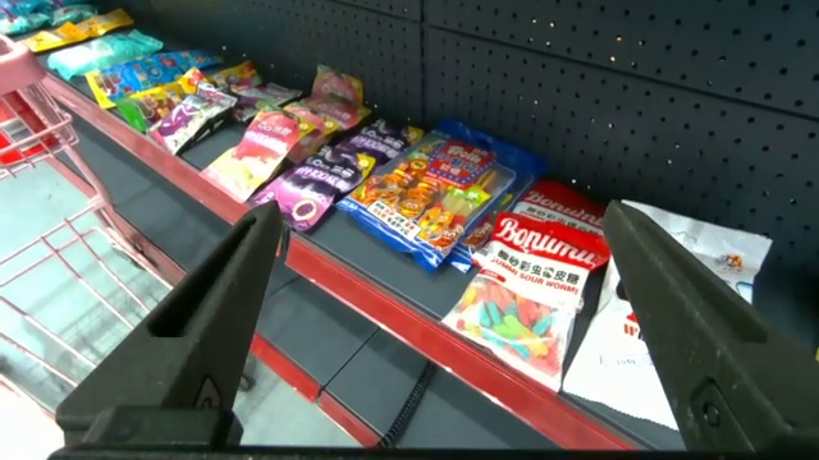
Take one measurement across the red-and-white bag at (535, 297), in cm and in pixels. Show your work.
Physical size ≈ 10.3 cm
Edge pixels: (477, 275), (576, 312)
Apparent size = sqrt((576 - 477)^2 + (312 - 275)^2) = 106 px
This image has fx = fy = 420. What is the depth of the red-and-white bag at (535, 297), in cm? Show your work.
Distance = focal length * physical size / apparent size = 420 * 10.3 / 106 = 40.8 cm
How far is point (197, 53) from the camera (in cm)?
92.7
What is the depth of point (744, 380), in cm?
7.1
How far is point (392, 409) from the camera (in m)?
0.793
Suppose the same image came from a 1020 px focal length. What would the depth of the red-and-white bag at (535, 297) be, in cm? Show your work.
Distance = focal length * physical size / apparent size = 1020 * 10.3 / 106 = 99.1 cm
